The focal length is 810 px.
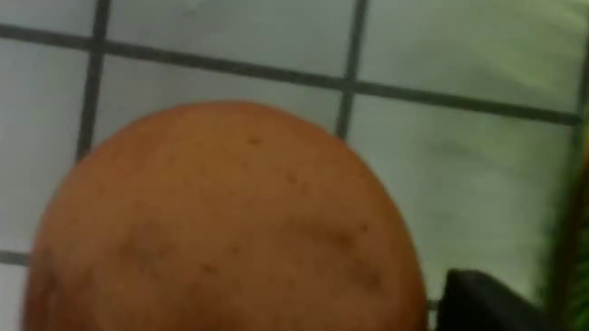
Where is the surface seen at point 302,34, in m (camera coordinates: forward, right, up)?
(0.155, 0.001, 0.025)

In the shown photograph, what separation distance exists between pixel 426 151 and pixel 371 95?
0.052 ft

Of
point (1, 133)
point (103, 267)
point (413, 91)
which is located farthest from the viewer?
point (413, 91)

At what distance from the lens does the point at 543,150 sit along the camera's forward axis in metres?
0.172

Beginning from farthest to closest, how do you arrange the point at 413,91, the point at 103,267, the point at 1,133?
the point at 413,91, the point at 1,133, the point at 103,267

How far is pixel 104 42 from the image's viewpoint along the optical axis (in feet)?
0.473

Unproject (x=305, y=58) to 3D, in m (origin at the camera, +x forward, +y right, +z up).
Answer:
(0.155, 0.002, 0.020)

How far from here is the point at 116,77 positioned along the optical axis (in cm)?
14.5

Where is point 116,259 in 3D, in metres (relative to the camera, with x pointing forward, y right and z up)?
(0.094, -0.021, -0.011)

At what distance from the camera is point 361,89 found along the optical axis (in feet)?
0.523

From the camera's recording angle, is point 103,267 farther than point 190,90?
No

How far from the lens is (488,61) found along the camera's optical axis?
16.6cm

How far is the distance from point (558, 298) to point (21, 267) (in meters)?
0.090

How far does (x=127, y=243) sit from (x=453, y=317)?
0.046 metres

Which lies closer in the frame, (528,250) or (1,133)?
(1,133)

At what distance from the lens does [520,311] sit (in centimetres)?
10.6

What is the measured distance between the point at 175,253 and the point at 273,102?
0.066 meters

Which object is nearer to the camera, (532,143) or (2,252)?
(2,252)

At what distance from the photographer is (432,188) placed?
166mm

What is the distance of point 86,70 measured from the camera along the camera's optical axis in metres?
0.144

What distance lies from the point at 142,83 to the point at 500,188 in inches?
2.93

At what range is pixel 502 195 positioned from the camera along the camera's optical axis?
17.0 centimetres
